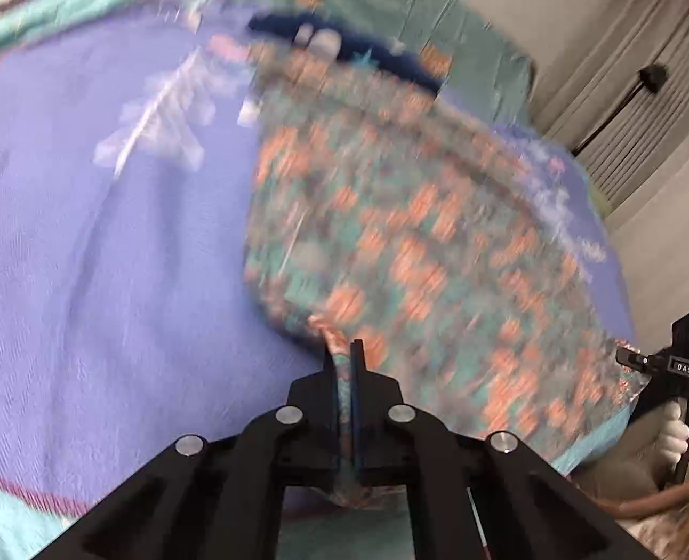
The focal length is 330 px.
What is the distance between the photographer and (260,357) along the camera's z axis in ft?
0.415

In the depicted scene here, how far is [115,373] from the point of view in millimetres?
99

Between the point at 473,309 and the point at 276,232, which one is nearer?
the point at 276,232

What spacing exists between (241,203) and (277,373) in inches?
3.89

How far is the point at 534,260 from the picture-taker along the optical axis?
0.289 meters

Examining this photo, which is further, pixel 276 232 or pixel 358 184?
pixel 358 184

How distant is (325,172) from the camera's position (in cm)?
20.2

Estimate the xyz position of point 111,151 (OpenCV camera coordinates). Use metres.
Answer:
(-0.150, -0.080, 0.159)

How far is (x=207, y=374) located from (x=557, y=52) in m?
2.168

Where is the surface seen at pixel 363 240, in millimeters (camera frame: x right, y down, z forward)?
(10, -22, 179)

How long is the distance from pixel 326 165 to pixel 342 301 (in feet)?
0.343

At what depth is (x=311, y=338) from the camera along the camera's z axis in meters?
0.133

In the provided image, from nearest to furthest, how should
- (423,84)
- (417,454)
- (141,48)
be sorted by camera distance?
(417,454), (141,48), (423,84)

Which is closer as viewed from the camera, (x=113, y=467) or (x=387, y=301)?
(x=113, y=467)

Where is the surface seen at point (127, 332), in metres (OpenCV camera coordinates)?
(-0.088, 0.022, 0.110)

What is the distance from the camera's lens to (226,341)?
12.3cm

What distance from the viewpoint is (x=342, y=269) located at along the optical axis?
159 mm

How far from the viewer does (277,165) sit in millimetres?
189

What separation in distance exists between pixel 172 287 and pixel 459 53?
1.437 metres

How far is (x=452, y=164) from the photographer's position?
317 millimetres

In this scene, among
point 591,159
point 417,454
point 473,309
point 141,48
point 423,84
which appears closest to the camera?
point 417,454

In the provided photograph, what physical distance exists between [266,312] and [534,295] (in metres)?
0.220
